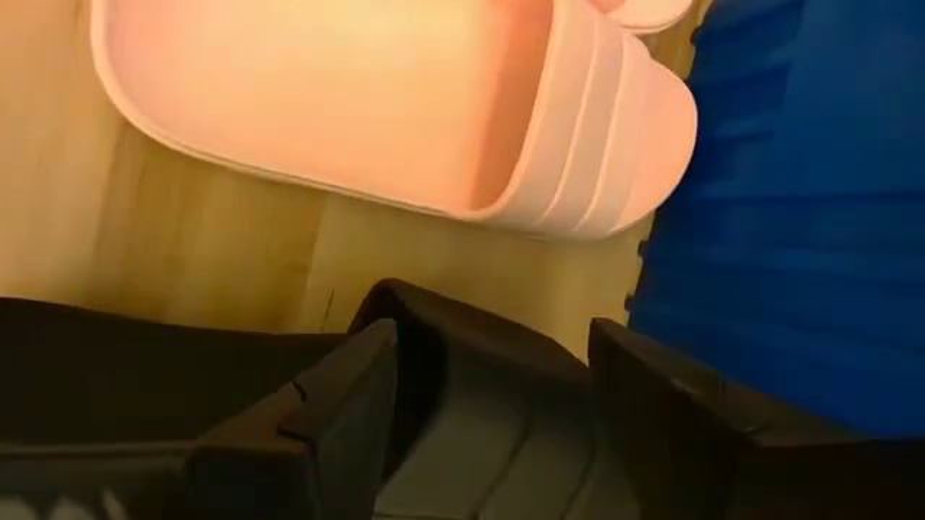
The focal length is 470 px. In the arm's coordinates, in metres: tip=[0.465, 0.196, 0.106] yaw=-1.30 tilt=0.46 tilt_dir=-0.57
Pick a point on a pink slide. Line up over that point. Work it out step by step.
Pink slide: at (493, 113)
Going straight down, the gripper lands at: (409, 292)
Offset right in the picture: about 0.032 m
Offset up in the picture: about 0.072 m
Picture right, in the arm's axes = (cos(yaw), sin(yaw)) = (cos(-1.30), sin(-1.30)) = (0.267, -0.964)
Picture up, in the arm's axes = (-sin(yaw), cos(yaw)) = (0.964, 0.267)
Move = offset right * picture right + offset up * picture up = 0.032 * (0.267, -0.964) + 0.072 * (0.964, 0.267) = (0.078, -0.012) m
Target = tip + move = (0.465, 0.196) + (0.078, -0.012) = (0.543, 0.184) m
Distance to move = sqrt(0.078^2 + (-0.012)^2) = 0.079 m
Lined up before the move (within 0.02 m)? 0.079 >= 0.02, so no
